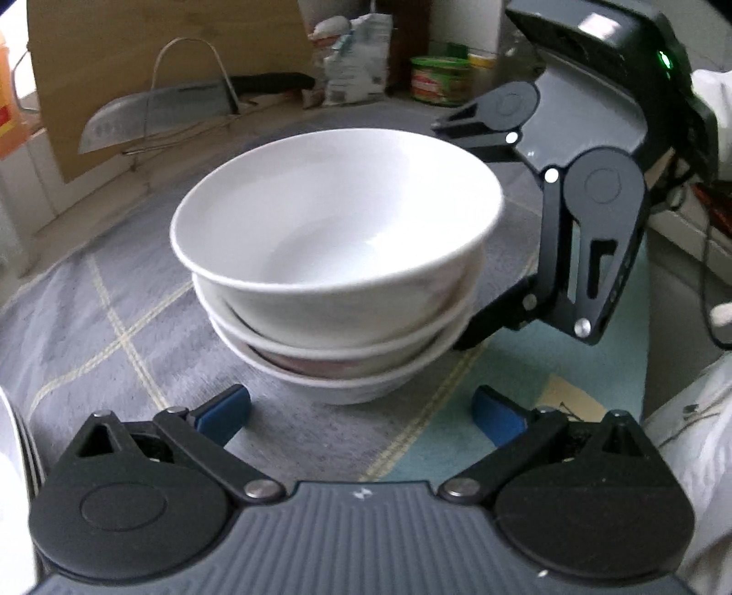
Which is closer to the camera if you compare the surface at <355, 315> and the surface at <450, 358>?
Closer: the surface at <355, 315>

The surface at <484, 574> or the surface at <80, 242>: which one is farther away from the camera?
That's the surface at <80, 242>.

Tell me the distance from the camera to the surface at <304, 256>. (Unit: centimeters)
Close to 15.2 cm.

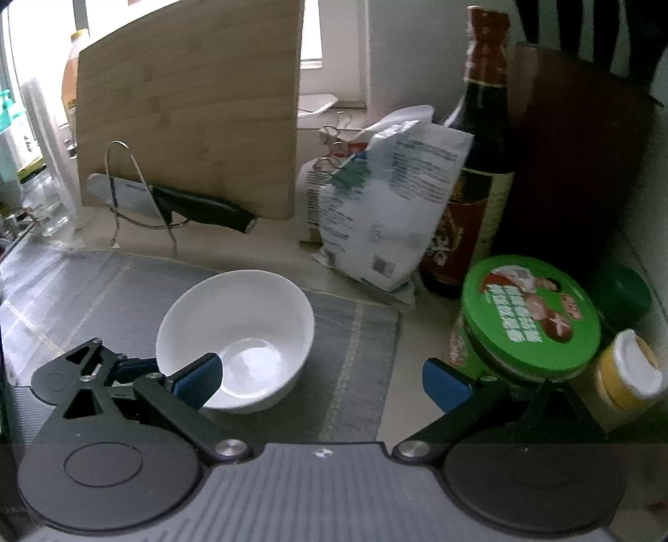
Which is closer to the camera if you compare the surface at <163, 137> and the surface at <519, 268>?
Closer: the surface at <519, 268>

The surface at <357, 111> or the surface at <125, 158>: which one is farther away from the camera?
That's the surface at <357, 111>.

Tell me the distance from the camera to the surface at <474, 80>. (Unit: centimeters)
Close to 15.8 cm.

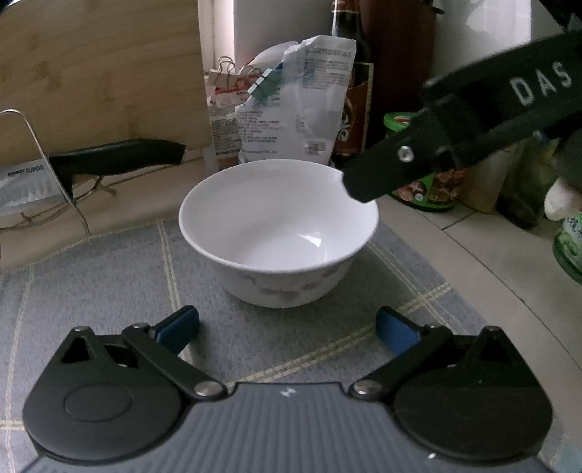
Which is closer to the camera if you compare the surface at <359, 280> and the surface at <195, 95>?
Closer: the surface at <359, 280>

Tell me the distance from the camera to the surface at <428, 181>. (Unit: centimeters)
Close to 22.6 cm.

